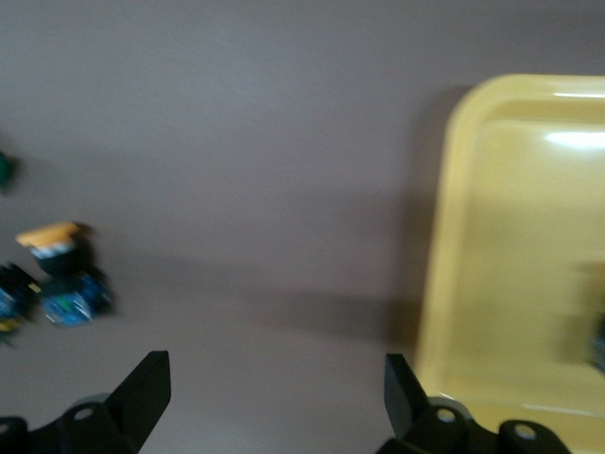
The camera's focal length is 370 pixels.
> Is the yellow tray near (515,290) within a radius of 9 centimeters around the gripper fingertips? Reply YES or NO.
NO.
